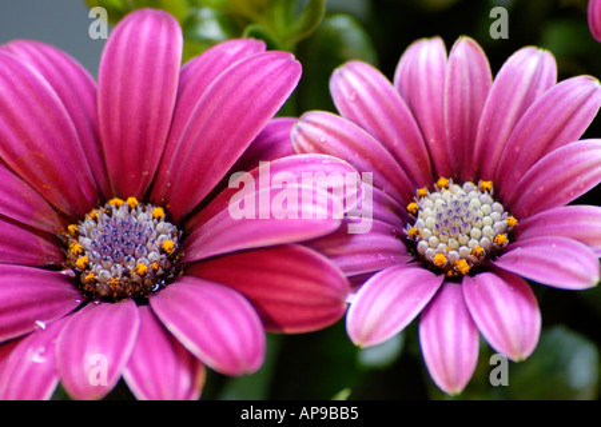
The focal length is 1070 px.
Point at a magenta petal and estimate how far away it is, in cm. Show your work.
Pixel: (138, 96)
Edge pixels: (126, 196), (148, 10)
Size in the image = √((148 − 126)² + (196 − 10)²) = 187 px
Physical size ≈ 2.3 cm
Depth = focal length × physical size ÷ size in the image = 1070 × 2.3 ÷ 187 = 13.2 cm
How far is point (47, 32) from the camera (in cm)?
14.6
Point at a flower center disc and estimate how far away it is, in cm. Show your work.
Pixel: (123, 250)
Edge pixels: (67, 264), (180, 235)
Size in the image = √((180 − 67)² + (264 − 235)²) = 117 px
Physical size ≈ 1.4 cm
Depth = focal length × physical size ÷ size in the image = 1070 × 1.4 ÷ 117 = 12.8 cm
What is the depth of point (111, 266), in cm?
12.7
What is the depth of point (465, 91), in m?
0.130
